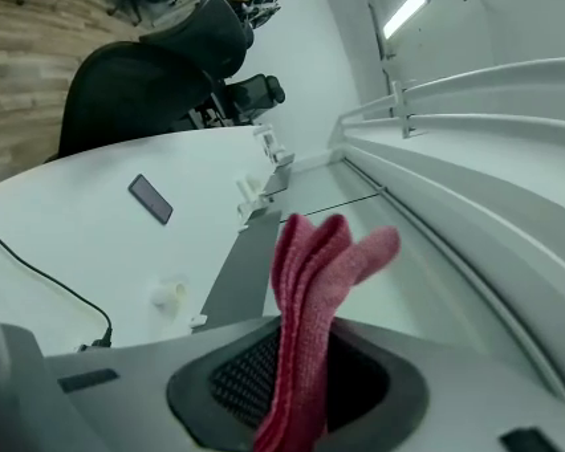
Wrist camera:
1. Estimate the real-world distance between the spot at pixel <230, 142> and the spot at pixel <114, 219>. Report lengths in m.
Approx. 1.02m.
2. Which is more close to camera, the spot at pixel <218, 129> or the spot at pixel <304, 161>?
The spot at pixel <218, 129>.
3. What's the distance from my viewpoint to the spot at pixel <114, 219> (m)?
Approx. 0.44m.
